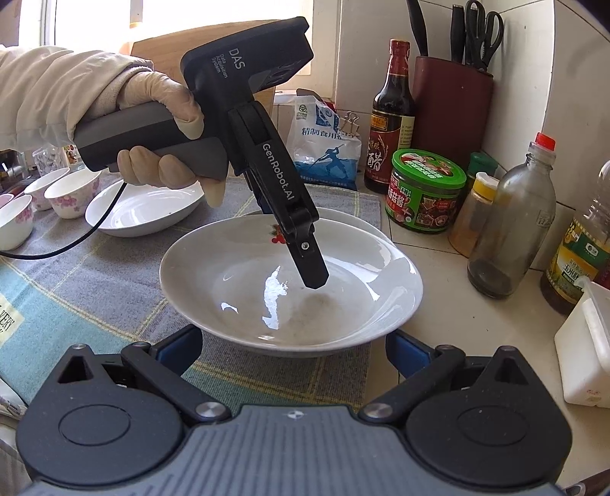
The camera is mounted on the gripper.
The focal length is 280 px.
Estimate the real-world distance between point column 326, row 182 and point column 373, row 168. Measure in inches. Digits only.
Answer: 3.1
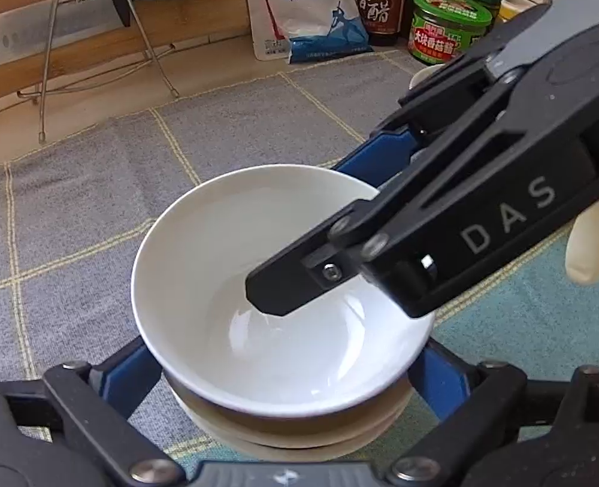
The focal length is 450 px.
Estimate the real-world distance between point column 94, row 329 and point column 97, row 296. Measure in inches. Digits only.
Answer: 1.0
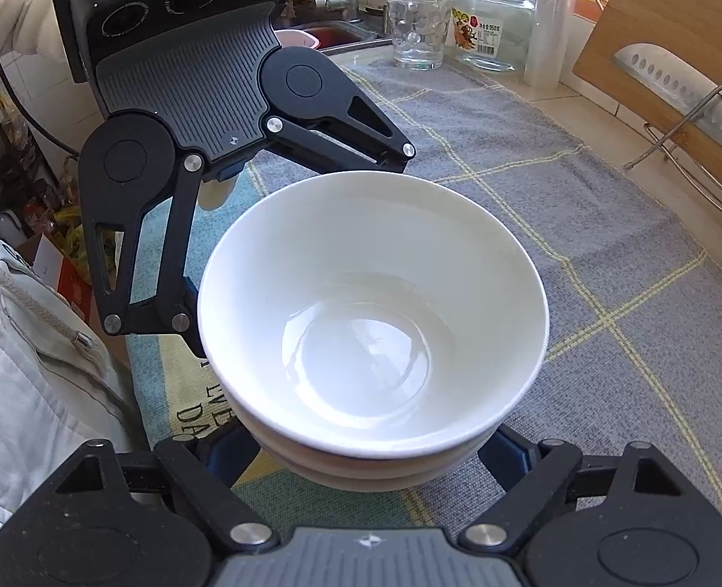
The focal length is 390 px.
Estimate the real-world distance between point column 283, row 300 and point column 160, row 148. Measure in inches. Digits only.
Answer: 3.2
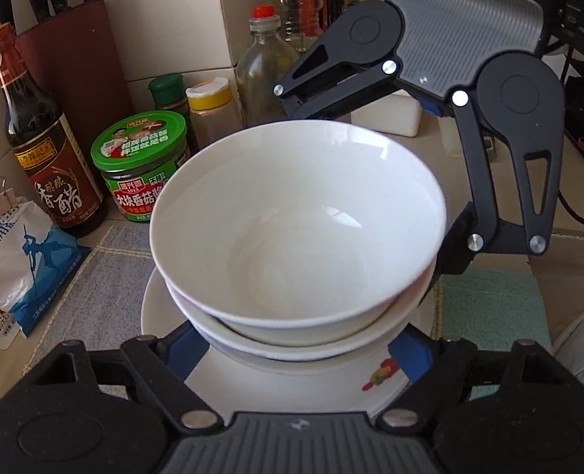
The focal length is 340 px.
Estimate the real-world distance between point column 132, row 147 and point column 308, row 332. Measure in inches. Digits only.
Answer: 11.2
